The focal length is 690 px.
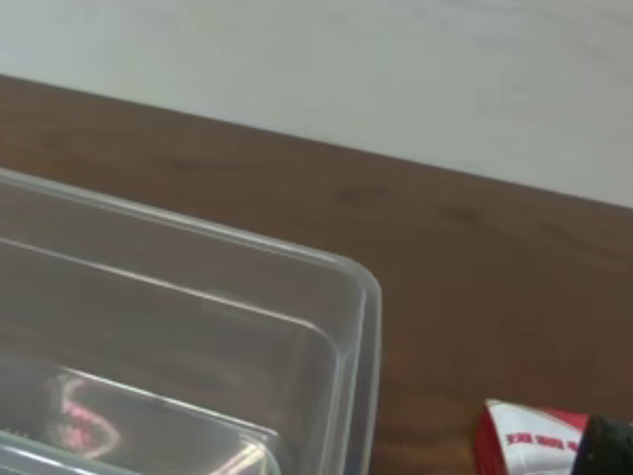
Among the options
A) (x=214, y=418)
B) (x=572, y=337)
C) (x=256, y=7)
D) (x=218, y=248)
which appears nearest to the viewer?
(x=218, y=248)

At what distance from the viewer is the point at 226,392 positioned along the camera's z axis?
333mm

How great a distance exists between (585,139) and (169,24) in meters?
0.36

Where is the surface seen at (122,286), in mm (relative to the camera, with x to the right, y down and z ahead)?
(-92, 23, 321)

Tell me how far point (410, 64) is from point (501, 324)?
23.6 cm

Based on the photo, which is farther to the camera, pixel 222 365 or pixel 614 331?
pixel 614 331

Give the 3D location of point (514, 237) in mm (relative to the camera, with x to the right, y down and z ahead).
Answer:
(147, -1, 544)

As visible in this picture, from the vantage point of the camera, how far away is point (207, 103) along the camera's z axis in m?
0.60

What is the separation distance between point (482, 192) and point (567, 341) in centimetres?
18.3

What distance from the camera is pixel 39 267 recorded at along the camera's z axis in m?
0.32

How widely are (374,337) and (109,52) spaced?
0.44 metres

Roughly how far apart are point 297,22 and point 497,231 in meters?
0.23

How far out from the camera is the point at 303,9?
55.6cm

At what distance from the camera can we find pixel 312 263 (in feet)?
0.95

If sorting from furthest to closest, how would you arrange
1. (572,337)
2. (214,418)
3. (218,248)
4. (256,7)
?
1. (256,7)
2. (572,337)
3. (214,418)
4. (218,248)

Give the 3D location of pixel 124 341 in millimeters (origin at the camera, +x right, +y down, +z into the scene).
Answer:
(-95, 52, 335)

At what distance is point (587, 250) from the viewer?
550 mm

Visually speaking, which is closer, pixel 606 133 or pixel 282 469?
pixel 282 469

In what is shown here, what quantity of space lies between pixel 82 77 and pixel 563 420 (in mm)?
476

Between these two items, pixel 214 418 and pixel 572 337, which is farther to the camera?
pixel 572 337

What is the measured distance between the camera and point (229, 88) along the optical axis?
59.5cm

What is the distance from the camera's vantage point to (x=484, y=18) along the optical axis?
551mm

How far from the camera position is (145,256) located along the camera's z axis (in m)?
0.31
